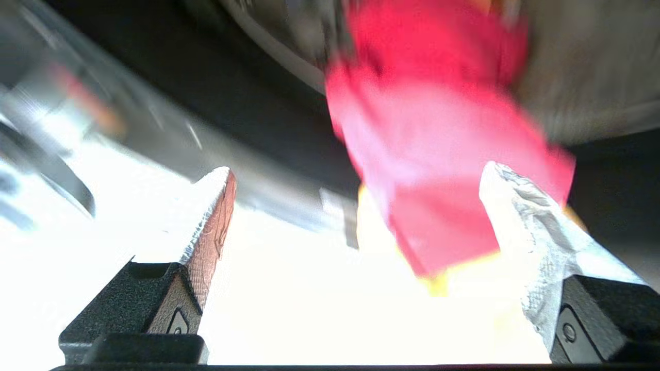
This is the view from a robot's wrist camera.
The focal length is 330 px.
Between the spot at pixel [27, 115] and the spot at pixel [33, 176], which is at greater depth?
spot at pixel [33, 176]
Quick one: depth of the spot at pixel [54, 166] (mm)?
272
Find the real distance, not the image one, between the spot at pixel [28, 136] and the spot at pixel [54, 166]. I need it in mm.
44
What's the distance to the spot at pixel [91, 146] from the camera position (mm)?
291
